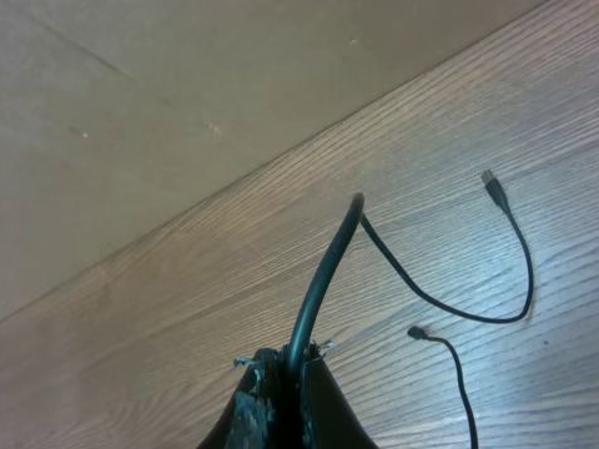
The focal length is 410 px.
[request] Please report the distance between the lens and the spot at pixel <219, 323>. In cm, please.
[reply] Approximately 57.8 cm.
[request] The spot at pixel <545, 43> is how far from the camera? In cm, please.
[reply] It's about 43.6 cm away.
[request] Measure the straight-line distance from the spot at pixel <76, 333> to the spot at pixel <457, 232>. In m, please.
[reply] I get 0.677 m.
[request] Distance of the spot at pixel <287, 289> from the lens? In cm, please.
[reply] I'd estimate 53.3 cm.
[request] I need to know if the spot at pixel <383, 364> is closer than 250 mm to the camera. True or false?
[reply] false
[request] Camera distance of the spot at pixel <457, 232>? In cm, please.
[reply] It's roughly 44.1 cm from the lens.
